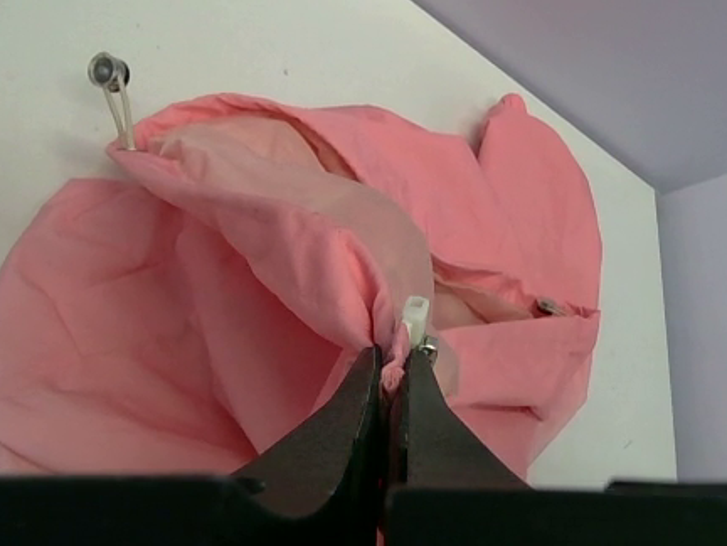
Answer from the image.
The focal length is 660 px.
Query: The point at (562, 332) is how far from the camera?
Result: 49.7 centimetres
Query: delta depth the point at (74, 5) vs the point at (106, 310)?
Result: 7.3 centimetres
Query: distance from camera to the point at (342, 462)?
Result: 8.4 centimetres
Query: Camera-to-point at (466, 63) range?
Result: 64.1 centimetres
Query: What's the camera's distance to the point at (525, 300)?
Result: 51.6 centimetres
